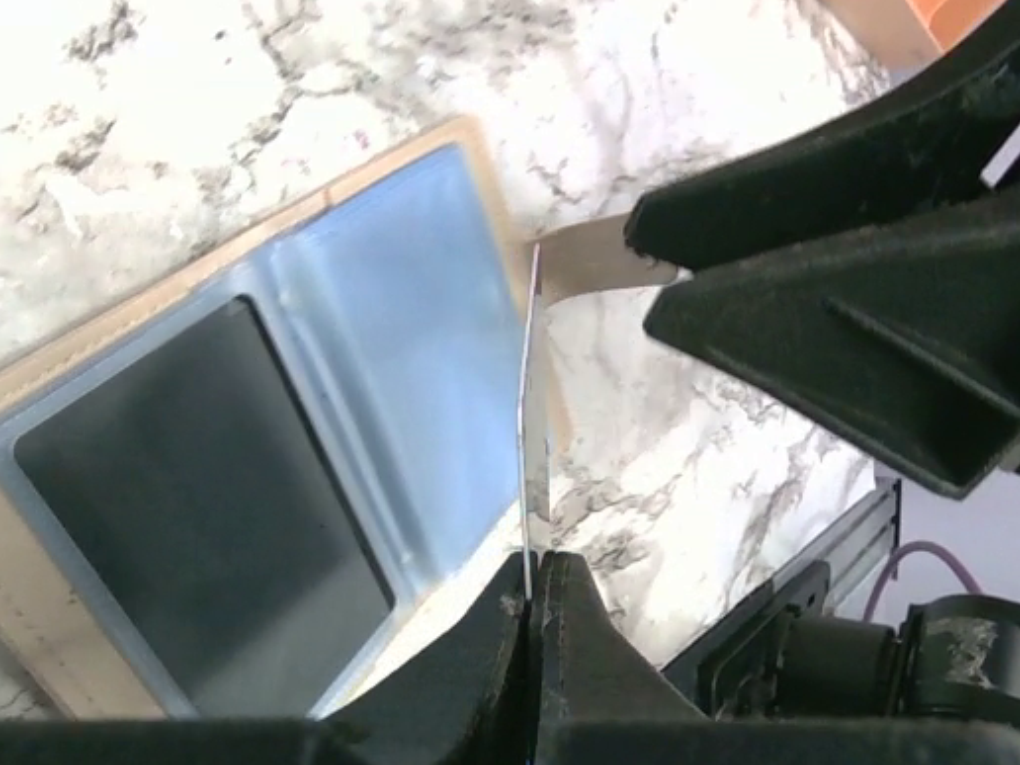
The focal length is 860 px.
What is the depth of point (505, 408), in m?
0.24
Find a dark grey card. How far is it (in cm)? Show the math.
Pixel: (202, 510)
Opposite edges: (119, 603), (327, 467)
Apparent size = sqrt((327 - 119)**2 + (603 - 467)**2) = 249 px
Actual size ~ 5.0 cm
Depth = focal length * actual size / apparent size = 860 * 5.0 / 249 = 17.3 cm
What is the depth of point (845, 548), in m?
0.60
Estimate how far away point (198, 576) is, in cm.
16.3
